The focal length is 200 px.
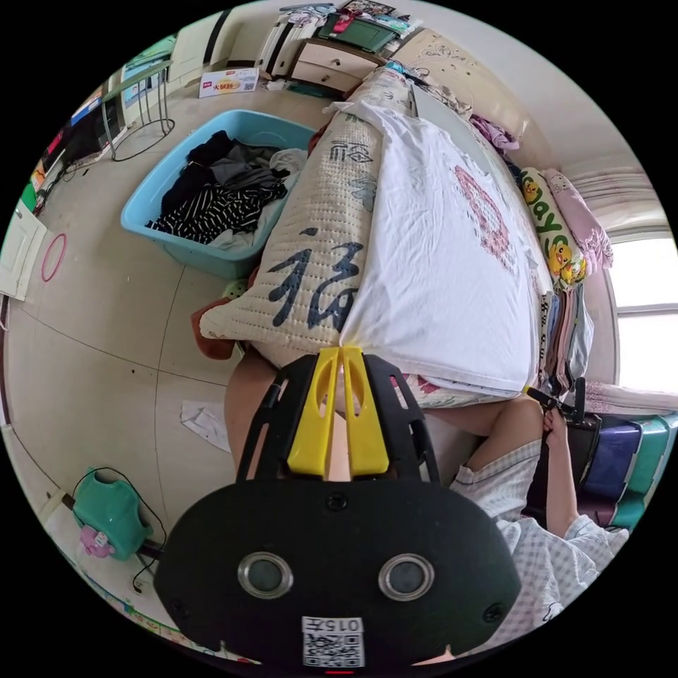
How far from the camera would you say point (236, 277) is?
0.520 m

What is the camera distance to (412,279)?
7.98 inches

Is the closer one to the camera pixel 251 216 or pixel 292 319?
pixel 292 319

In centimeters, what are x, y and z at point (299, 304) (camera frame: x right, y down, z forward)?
(-3.8, -3.8, 17.3)

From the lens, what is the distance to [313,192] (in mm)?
199

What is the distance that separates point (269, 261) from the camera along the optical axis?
18.9 centimetres

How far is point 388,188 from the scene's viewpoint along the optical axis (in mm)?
208

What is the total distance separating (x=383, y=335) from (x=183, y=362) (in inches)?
25.34

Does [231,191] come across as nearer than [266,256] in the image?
No

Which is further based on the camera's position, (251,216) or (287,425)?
(251,216)

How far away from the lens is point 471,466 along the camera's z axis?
17.44 inches

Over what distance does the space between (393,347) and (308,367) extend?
0.114m

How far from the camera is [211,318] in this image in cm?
20.9

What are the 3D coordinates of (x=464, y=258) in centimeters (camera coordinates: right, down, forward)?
(19.7, -14.1, 26.3)

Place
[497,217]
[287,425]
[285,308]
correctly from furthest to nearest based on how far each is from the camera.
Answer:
[497,217] > [285,308] > [287,425]

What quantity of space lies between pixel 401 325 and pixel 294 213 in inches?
7.05

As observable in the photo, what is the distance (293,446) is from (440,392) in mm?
307

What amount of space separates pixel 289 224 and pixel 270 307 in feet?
0.353

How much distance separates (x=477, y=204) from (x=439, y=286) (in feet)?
1.142

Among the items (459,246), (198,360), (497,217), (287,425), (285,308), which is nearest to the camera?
(287,425)

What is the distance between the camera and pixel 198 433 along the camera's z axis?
1.692 ft

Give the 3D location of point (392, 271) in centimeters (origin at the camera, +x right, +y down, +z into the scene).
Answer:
(5.2, -7.6, 19.0)

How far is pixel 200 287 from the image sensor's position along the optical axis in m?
0.549
